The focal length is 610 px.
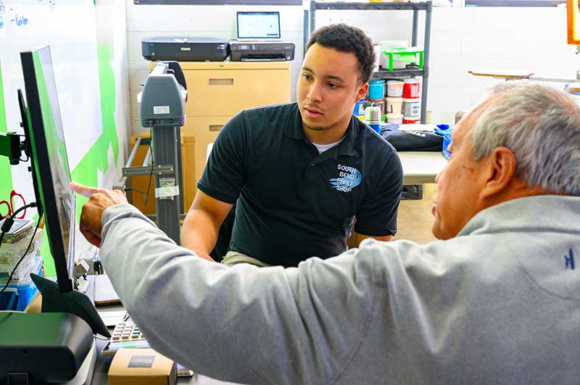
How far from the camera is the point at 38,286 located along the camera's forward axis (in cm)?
110

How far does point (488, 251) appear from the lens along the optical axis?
2.56ft

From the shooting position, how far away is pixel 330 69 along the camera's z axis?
1886mm

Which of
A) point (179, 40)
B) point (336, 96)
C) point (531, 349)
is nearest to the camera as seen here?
point (531, 349)

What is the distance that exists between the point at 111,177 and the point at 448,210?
9.58ft

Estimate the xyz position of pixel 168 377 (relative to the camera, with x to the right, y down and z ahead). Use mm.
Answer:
(-204, 311, 1029)

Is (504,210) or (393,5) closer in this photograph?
(504,210)

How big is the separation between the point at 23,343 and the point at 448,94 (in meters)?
4.81

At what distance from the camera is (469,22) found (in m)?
5.10

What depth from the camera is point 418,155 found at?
9.48 feet

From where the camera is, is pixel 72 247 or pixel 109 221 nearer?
pixel 109 221

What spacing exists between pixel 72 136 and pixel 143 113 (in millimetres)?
535

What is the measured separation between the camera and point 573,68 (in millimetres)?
5270

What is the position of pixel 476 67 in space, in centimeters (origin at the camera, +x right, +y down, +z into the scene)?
(159, -106, 522)

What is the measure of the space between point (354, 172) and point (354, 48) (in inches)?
15.1

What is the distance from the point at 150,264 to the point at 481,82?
494cm

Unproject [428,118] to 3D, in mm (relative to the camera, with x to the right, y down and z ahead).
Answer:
(1106, -595, 4910)

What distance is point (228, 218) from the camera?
2.10 meters

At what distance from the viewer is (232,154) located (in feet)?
6.13

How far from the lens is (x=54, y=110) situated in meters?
1.18

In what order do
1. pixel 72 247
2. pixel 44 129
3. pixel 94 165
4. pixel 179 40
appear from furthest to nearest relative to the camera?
pixel 179 40, pixel 94 165, pixel 72 247, pixel 44 129

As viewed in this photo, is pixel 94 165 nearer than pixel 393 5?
Yes

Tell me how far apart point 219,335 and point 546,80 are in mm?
4228
